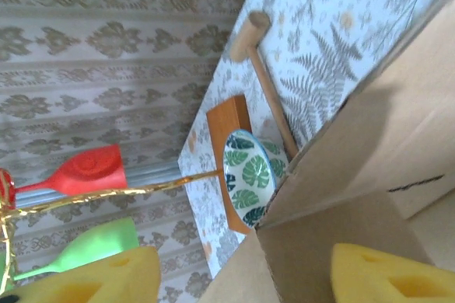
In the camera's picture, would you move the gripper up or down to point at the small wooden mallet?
up
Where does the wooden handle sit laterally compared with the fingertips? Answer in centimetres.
right: 3.2
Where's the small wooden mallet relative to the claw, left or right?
right
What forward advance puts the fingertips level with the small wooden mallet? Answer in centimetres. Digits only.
30.5
